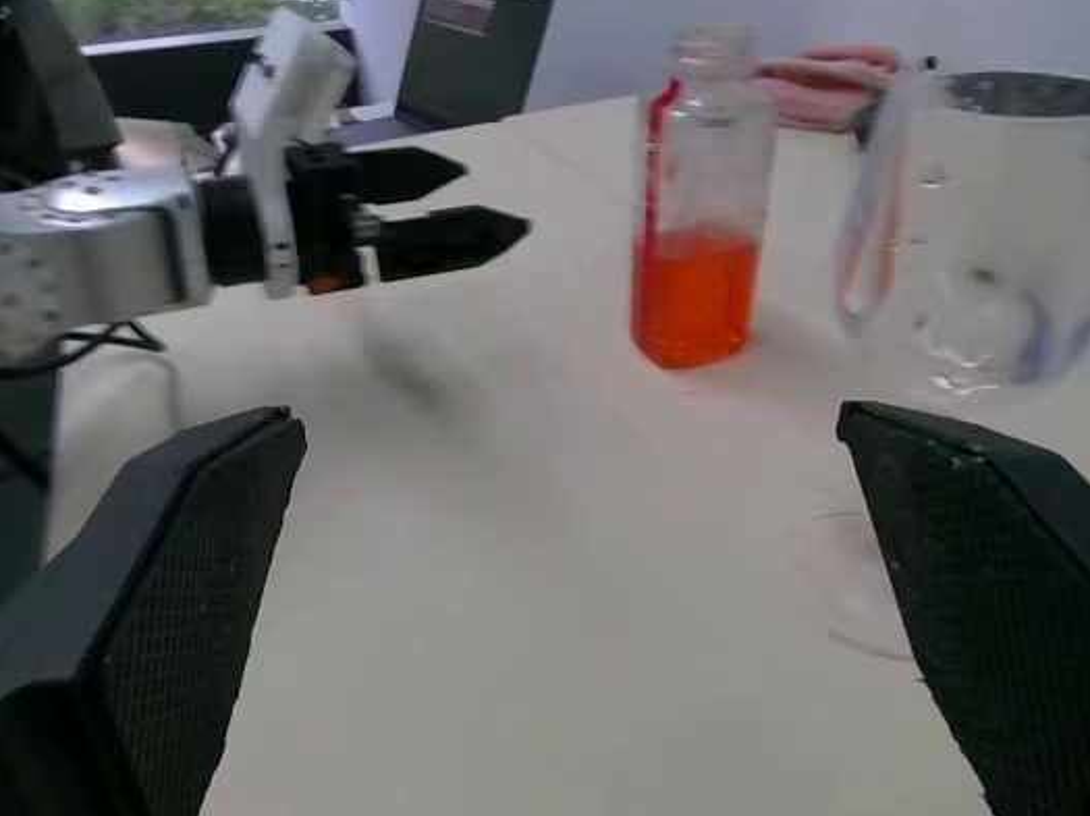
Prompt: How wide does the hand have to open to take the bottle? Round it.
Response: 6 centimeters

Prompt: Find the depth of the bottle. Round it.
Response: 35 centimeters

Prompt: How far away from the viewer does the laptop sit? Round it.
Response: 100 centimeters

Prompt: How big is the bottle along its longest side? Round it.
Response: 16 centimeters

